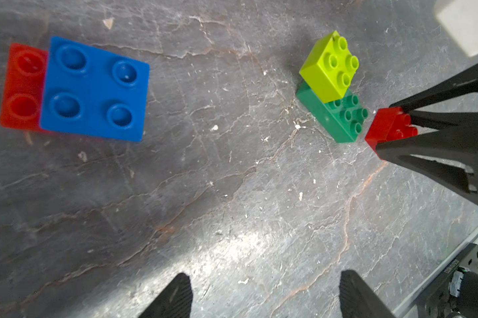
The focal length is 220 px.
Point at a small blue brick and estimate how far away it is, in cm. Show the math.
Position in the image: (96, 83)
Endpoints: (90, 135), (101, 49)
Size in the image = √((101 − 90)² + (135 − 49)²) = 87 px
True size ≈ 3.1 cm
Distance from the camera = focal length × true size / size in the image = 220 × 3.1 / 87 = 7.8 cm
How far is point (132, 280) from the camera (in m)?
0.12
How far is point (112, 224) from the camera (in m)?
0.12
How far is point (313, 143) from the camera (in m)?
0.20
